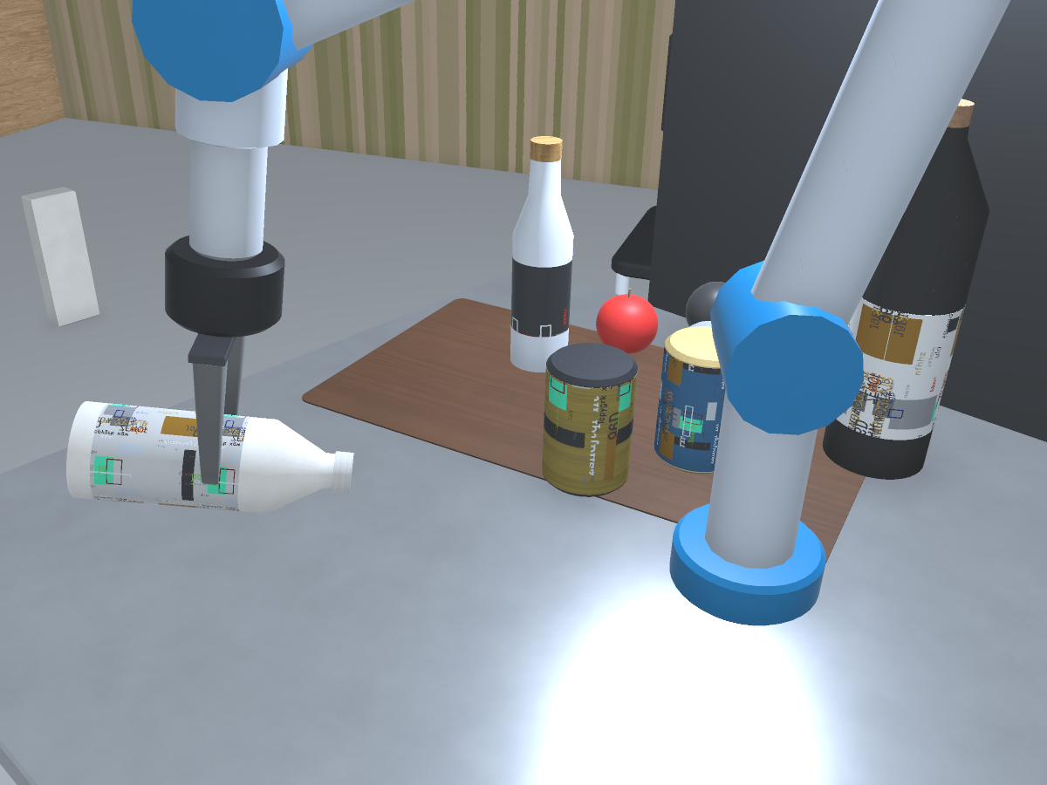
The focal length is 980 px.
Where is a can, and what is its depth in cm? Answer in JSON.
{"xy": [690, 401], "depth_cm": 81.6}
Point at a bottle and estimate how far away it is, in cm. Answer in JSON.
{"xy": [541, 263], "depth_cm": 95.4}
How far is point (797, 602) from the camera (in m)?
0.68
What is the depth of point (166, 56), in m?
0.54
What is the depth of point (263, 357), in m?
2.61
